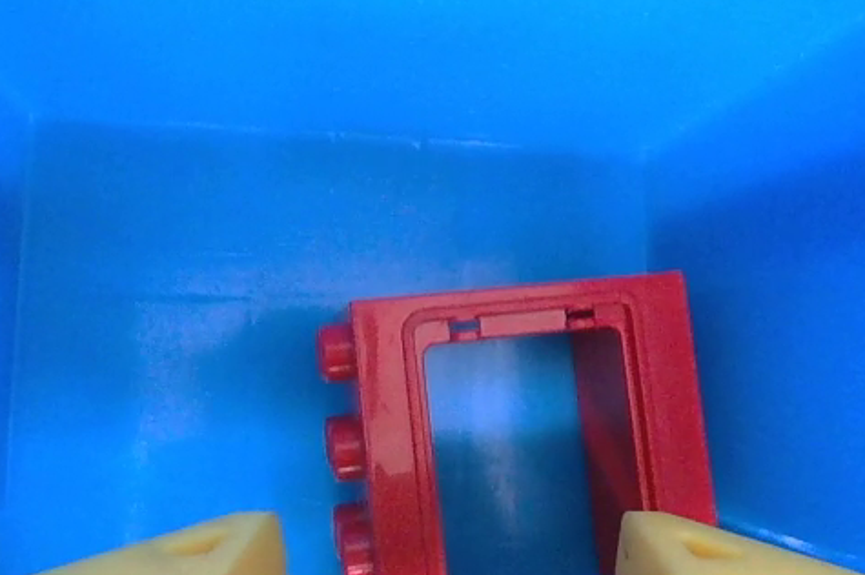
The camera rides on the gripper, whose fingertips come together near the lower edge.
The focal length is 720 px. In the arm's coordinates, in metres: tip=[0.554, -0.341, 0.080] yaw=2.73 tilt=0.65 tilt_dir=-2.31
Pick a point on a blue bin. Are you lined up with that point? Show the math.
Blue bin: at (186, 99)
Spot straight below the gripper: (426, 531)
Error right in the image ≈ -0.041 m
Error up in the image ≈ 0.071 m
Image right, in the arm's axes = (cos(yaw), sin(yaw)) = (cos(2.73), sin(2.73)) = (-0.916, 0.400)
Image up, in the arm's axes = (-sin(yaw), cos(yaw)) = (-0.400, -0.916)
Move = error right × image right + error up × image up = -0.041 × (-0.916, 0.400) + 0.071 × (-0.400, -0.916) = (0.009, -0.081) m
Target = tip + move = (0.554, -0.341) + (0.009, -0.081) = (0.563, -0.422) m
Length of the move = √(0.009² + (-0.081)²) = 0.081 m
Lined up (within 0.02 m)? 0.081 ≥ 0.02, so no
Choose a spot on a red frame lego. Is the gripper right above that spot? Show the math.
Red frame lego: at (627, 326)
Spot straight below the gripper: (426, 531)
Error right in the image ≈ 0.034 m
Error up in the image ≈ 0.031 m
Image right, in the arm's axes = (cos(yaw), sin(yaw)) = (cos(2.73), sin(2.73)) = (-0.916, 0.400)
Image up, in the arm's axes = (-sin(yaw), cos(yaw)) = (-0.400, -0.916)
Move = error right × image right + error up × image up = 0.034 × (-0.916, 0.400) + 0.031 × (-0.400, -0.916) = (-0.044, -0.015) m
Target = tip + move = (0.554, -0.341) + (-0.044, -0.015) = (0.510, -0.356) m
Length of the move = √((-0.044)² + (-0.015)²) = 0.046 m
Lined up (within 0.02 m)? 0.046 ≥ 0.02, so no
